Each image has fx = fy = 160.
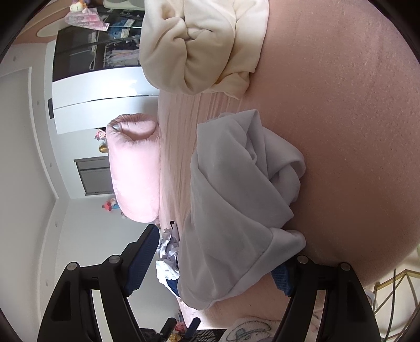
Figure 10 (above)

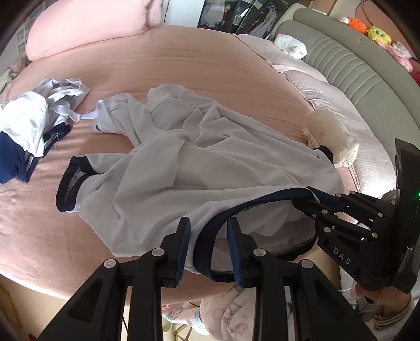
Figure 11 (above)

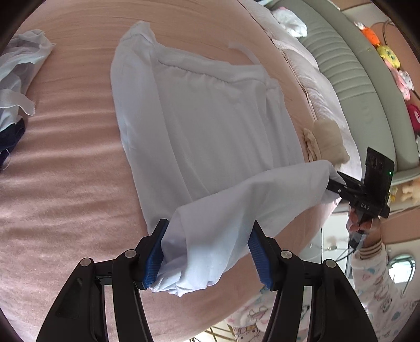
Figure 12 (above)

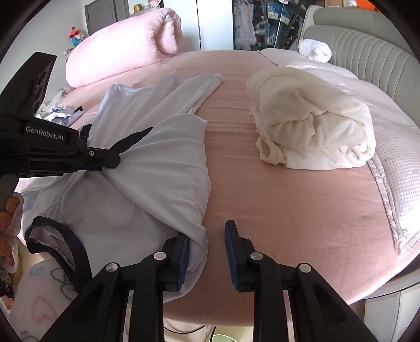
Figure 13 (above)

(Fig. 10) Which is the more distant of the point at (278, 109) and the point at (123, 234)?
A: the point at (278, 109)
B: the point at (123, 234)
B
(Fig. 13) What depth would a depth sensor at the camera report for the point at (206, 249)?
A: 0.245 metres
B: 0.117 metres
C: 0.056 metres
B
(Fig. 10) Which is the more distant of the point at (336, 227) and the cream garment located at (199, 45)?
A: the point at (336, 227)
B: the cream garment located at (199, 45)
B
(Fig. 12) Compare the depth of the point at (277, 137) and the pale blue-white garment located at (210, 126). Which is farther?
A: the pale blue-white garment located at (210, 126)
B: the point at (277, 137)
B
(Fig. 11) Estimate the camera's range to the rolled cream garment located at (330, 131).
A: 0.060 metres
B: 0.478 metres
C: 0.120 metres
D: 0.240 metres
D
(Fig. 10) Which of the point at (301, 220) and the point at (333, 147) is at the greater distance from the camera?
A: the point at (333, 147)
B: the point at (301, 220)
B
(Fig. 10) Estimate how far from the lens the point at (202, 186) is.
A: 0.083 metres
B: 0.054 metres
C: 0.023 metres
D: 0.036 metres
A
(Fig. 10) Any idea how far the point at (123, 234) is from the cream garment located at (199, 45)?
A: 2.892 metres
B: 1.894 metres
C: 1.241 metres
A
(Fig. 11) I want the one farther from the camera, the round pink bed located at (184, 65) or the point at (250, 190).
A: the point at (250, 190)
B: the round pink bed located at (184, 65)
B
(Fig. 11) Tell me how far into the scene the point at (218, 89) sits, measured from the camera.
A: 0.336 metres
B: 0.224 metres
A
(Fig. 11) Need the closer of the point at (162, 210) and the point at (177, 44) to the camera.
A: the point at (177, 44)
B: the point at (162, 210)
B
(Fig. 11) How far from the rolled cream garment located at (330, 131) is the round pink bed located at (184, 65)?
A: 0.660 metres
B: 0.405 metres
B
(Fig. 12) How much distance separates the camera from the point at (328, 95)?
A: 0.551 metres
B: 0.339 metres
A
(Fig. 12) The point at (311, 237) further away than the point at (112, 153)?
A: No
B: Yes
B
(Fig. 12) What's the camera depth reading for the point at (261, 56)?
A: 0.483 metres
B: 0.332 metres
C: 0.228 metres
B
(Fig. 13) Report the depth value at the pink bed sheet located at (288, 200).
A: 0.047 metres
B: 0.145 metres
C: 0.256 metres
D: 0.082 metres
B
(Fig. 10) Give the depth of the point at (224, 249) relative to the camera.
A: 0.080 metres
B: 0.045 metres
A
